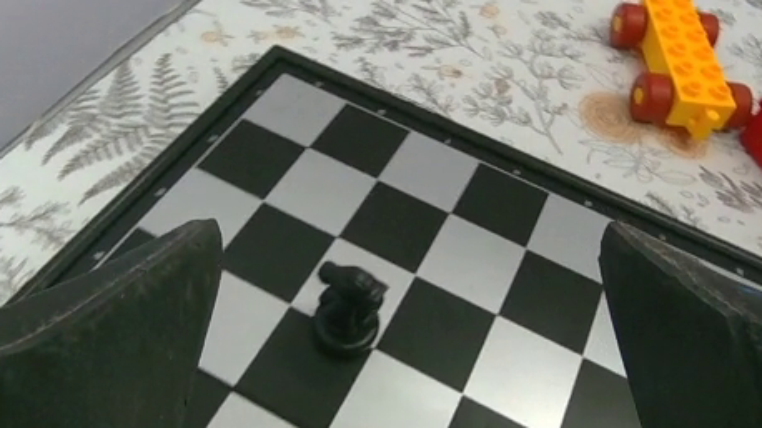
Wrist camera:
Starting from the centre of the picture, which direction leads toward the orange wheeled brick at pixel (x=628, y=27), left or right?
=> right
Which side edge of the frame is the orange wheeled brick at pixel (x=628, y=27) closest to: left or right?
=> right
